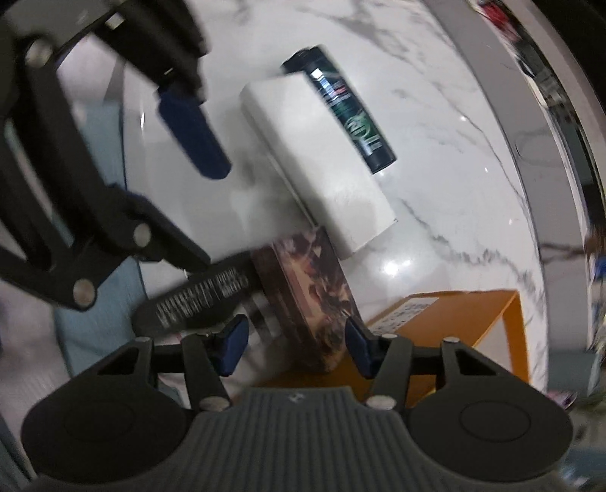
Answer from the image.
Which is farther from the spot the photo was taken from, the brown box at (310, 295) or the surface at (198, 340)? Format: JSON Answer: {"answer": "brown box at (310, 295)"}
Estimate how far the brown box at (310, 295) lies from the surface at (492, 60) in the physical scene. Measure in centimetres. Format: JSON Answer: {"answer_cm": 178.0}
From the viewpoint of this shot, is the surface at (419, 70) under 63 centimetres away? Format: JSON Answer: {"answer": true}
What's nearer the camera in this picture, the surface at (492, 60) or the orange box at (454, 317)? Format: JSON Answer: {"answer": "orange box at (454, 317)"}
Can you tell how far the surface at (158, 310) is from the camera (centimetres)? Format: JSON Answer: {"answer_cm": 15.0}
